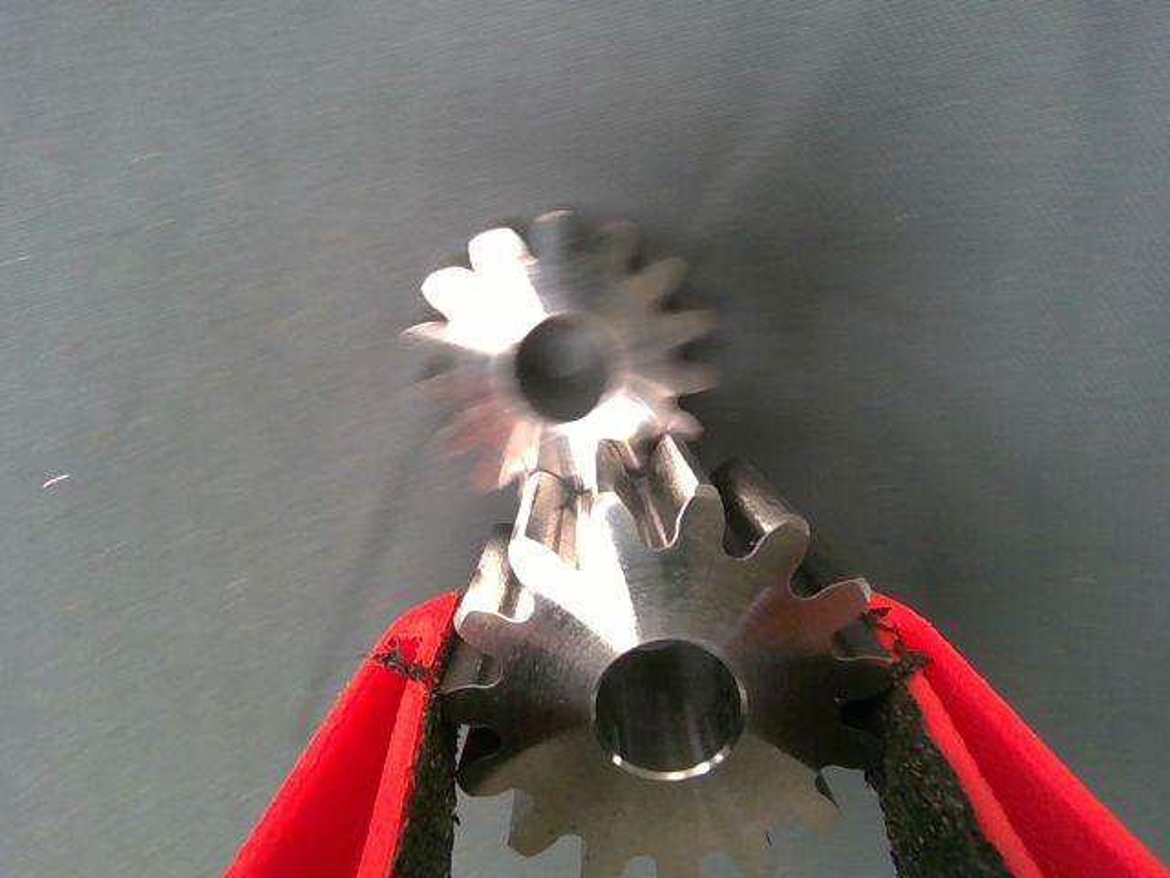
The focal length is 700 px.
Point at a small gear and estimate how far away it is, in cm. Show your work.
Pixel: (648, 685)
Endpoints: (456, 656), (885, 656)
Apparent size = 885 - 456 = 429 px
True size ≈ 4.7 cm
Distance = focal length * true size / apparent size = 700 * 4.7 / 429 = 7.7 cm
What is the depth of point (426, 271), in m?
0.12
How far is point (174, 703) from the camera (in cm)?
14.6
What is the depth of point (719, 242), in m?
0.13
